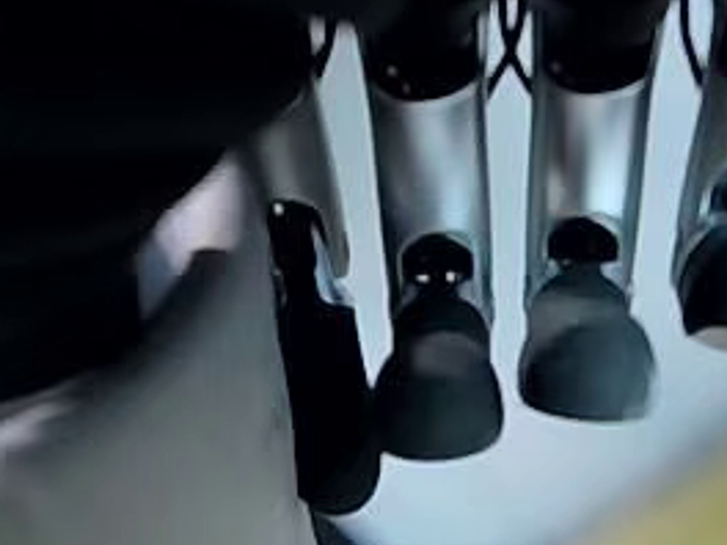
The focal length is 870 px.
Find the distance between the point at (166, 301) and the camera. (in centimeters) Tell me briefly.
The depth of the point at (166, 301) is 7cm.
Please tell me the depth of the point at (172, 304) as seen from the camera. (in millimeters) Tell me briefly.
The range from the camera to the point at (172, 304) is 71mm.
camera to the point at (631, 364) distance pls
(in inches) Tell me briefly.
The point at (631, 364) lies at roughly 5in from the camera.
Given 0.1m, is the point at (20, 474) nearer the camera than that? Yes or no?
yes
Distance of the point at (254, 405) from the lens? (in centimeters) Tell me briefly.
From the viewpoint of this photo, the point at (254, 405) is 8cm away.
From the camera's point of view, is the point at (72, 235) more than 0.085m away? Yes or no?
no
